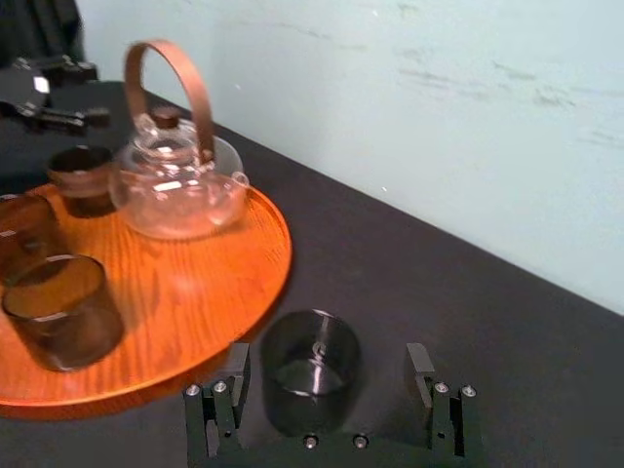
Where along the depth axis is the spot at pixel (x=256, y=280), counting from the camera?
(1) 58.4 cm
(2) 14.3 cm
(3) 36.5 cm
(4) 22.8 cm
(3) 36.5 cm

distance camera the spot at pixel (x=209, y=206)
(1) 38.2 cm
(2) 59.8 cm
(1) 38.2 cm

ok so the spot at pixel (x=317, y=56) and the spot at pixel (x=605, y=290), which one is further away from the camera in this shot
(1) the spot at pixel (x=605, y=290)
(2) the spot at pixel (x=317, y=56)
(2) the spot at pixel (x=317, y=56)

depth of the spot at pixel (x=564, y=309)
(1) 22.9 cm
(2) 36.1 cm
(2) 36.1 cm

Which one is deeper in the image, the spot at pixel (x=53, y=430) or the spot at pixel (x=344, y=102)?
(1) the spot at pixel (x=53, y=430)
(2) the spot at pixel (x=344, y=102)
(2) the spot at pixel (x=344, y=102)

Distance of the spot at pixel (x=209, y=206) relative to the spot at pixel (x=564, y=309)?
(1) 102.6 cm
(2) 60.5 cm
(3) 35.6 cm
(3) 35.6 cm

